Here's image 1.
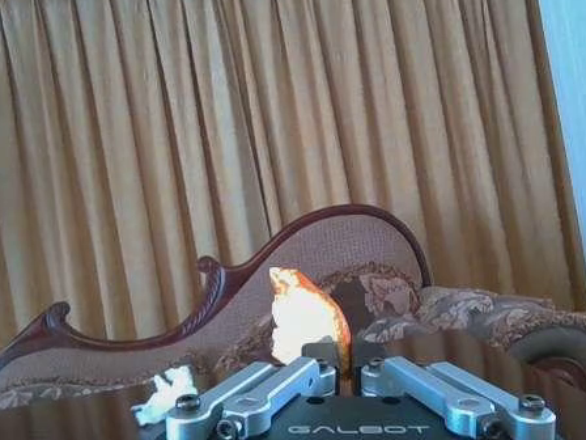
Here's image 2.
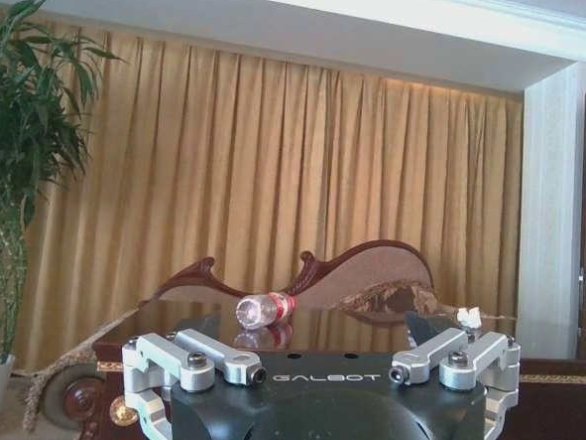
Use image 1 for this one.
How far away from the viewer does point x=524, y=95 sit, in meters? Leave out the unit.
2.54

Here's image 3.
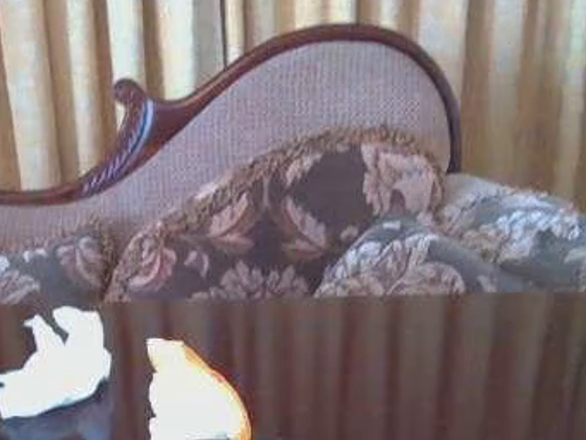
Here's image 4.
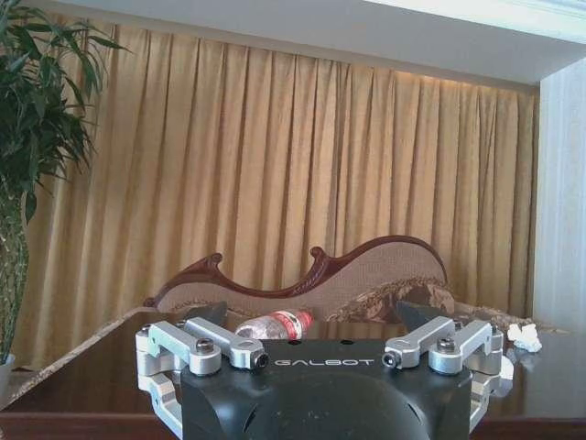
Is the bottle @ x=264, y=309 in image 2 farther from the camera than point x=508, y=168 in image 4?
Nope.

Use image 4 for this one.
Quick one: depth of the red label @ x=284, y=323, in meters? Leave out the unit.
0.54

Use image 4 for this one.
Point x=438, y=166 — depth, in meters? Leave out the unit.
2.80

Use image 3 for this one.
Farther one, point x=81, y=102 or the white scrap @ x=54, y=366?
point x=81, y=102

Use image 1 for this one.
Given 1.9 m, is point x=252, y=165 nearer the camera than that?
Nope.

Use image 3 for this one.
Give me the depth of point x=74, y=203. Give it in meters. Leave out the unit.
1.66

